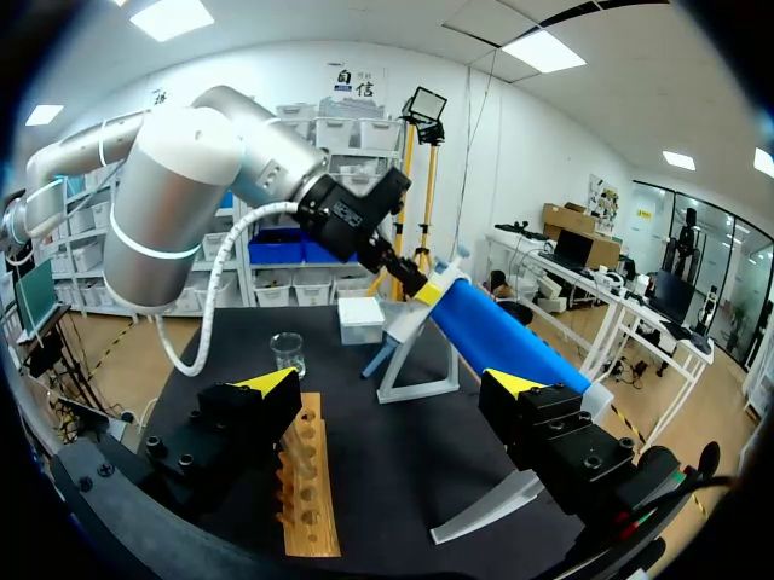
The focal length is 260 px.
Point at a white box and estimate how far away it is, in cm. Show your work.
Location: (360, 317)
Opposite edges: (340, 322), (383, 318)
Span in the image = √((383 - 340)² + (322 - 318)²) = 43 px
Actual span ≈ 10.3 cm
Distance = focal length × actual span / span in the image = 260 × 10.3 / 43 = 62.3 cm
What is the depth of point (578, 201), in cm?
294.1
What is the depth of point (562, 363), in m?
0.159
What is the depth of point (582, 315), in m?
2.470
